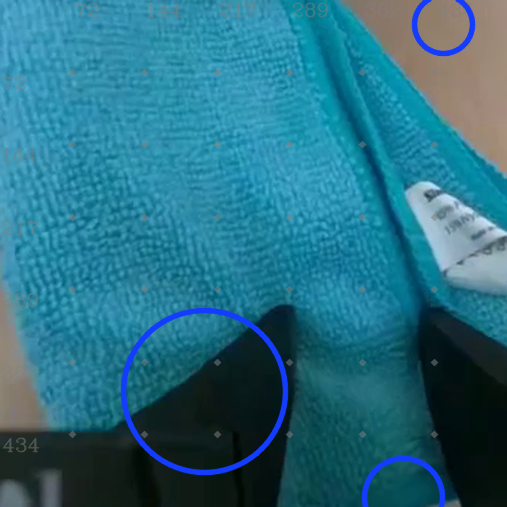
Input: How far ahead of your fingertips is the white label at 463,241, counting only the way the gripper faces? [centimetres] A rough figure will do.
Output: 1
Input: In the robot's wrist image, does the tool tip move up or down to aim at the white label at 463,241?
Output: up
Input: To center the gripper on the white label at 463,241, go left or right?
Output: right
